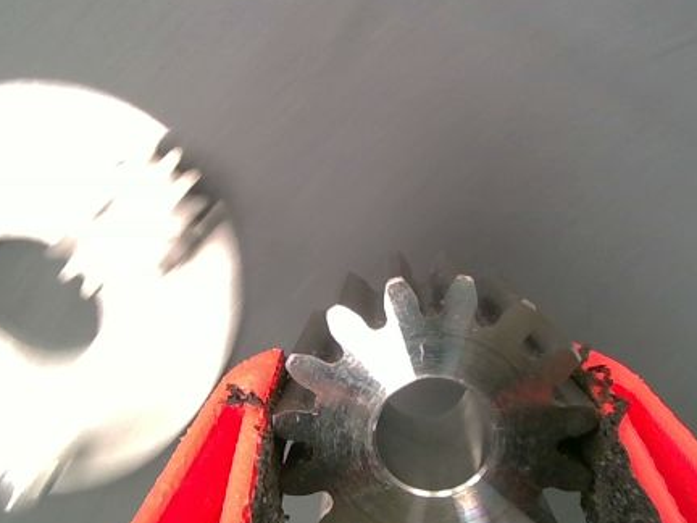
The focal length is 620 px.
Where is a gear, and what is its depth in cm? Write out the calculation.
Location: (431, 428)
Opposite edges: (298, 345), (542, 497)
Apparent span = sqrt((542 - 298)^2 + (497 - 345)^2) = 287 px
Physical span: about 3.8 cm
Distance from the camera = focal length * physical span / apparent span = 620 * 3.8 / 287 = 8.2 cm
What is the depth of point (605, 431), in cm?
7.7
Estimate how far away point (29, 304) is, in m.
0.21
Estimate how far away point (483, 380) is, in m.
0.08
